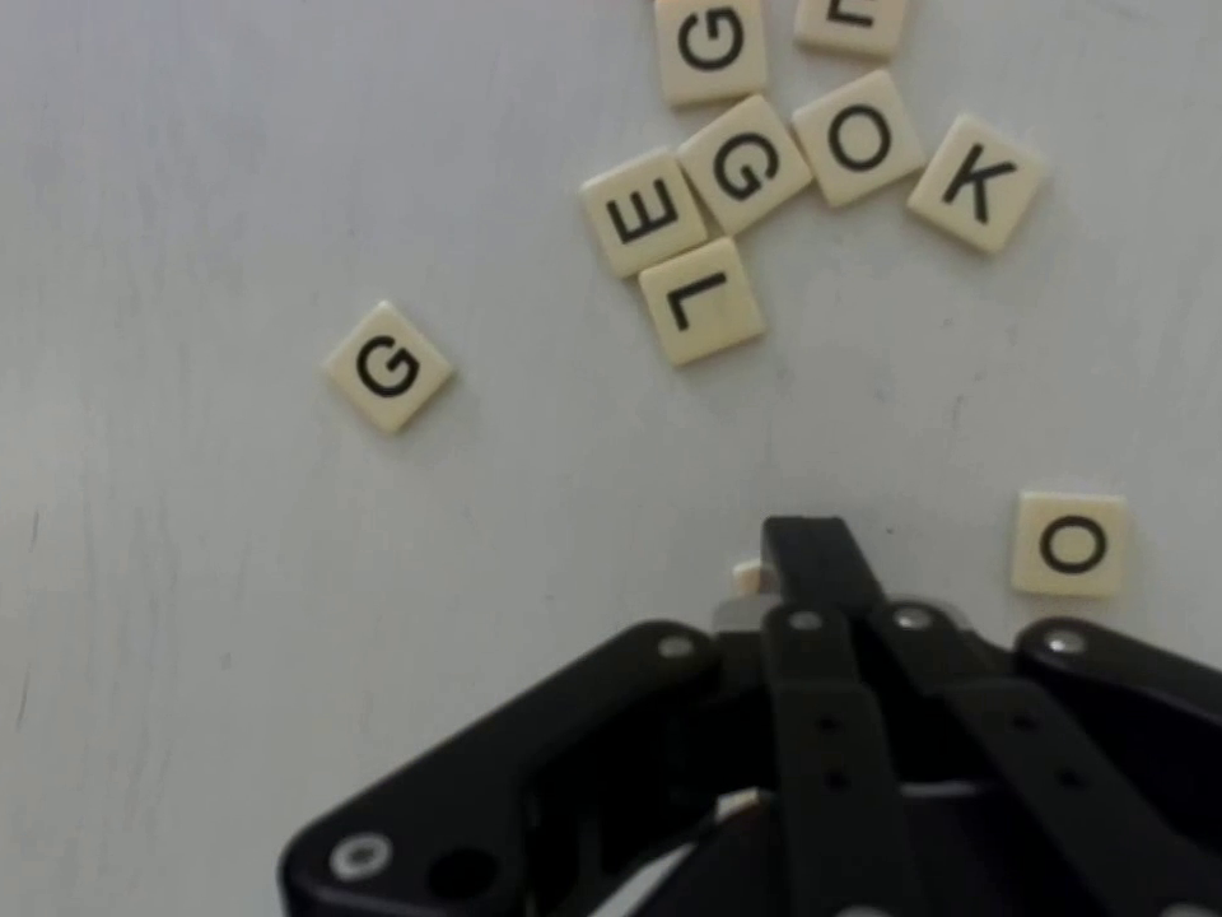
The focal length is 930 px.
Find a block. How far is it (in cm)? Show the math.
Position in the image: (985, 173)
Opposite edges: (950, 233), (1007, 138)
Size in the image = √((1007 - 950)² + (233 - 138)²) = 111 px
Real size ≈ 1.8 cm
Depth = focal length · real size / size in the image = 930 · 1.8 / 111 = 15.1 cm
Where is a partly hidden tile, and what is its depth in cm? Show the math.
Position in the image: (742, 161)
Opposite edges: (699, 194), (789, 134)
Size in the image = √((789 - 699)² + (194 - 134)²) = 108 px
Real size ≈ 1.9 cm
Depth = focal length · real size / size in the image = 930 · 1.9 / 108 = 16.4 cm
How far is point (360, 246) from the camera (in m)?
0.17
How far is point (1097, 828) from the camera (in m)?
0.08
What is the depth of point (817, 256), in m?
0.17
